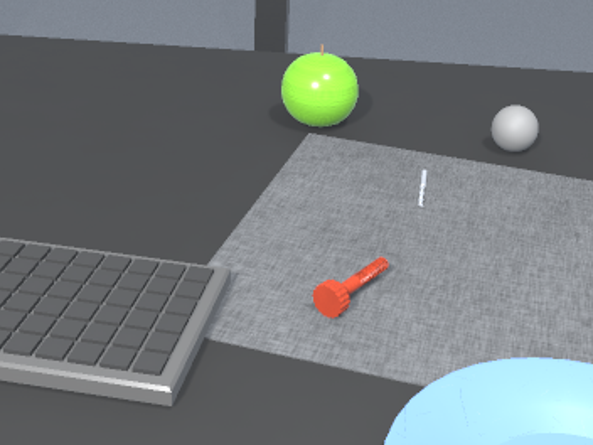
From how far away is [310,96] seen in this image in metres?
0.798

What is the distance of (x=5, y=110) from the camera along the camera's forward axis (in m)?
0.837

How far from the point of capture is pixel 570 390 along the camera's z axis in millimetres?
476

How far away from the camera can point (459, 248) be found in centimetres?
64.1

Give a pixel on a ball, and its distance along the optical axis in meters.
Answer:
[514,128], 0.782 meters

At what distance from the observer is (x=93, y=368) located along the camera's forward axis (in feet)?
1.571

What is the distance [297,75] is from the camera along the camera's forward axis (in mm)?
804

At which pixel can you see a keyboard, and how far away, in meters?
(5, 307), 0.522 meters

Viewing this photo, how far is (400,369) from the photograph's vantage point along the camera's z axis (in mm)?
510
